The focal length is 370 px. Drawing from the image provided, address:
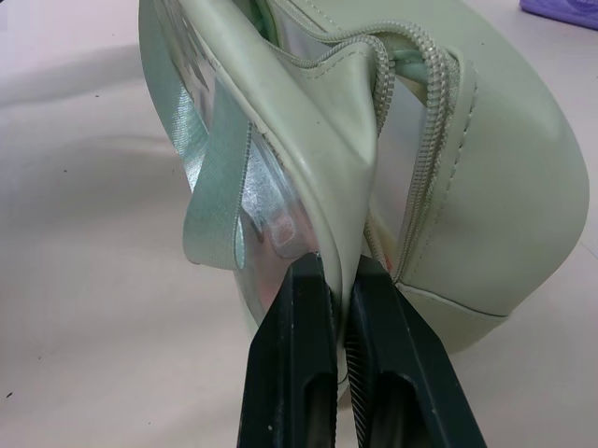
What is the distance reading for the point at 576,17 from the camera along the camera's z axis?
15.26 inches

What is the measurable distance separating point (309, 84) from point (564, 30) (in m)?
0.43

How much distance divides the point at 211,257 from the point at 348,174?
0.330ft

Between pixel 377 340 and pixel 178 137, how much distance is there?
172mm

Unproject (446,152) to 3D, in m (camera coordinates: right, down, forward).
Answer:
(0.033, -0.016, 0.081)

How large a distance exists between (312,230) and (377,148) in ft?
0.08

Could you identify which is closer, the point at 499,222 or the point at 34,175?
the point at 499,222

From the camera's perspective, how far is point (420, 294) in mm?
104

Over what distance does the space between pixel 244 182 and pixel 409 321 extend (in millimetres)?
76

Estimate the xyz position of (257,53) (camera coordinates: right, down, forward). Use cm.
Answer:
(-0.9, -4.1, 8.8)

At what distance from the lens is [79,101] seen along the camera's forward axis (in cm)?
34.1

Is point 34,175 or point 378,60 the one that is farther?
point 34,175

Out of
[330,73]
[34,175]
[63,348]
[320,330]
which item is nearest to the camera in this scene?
[320,330]

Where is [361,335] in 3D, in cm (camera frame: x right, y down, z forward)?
(1.2, 2.0, 6.6)

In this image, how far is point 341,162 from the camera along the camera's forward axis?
78 millimetres

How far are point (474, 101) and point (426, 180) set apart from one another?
1.9 cm

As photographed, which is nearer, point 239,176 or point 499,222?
point 499,222

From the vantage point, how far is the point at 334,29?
0.10 metres

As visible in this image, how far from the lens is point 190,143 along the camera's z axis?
19.8 centimetres

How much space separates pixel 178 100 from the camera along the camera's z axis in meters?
0.19

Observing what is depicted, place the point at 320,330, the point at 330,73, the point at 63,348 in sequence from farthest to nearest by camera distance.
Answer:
the point at 63,348 → the point at 330,73 → the point at 320,330

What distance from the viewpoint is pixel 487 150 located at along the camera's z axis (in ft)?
0.27

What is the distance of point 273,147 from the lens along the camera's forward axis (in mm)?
82
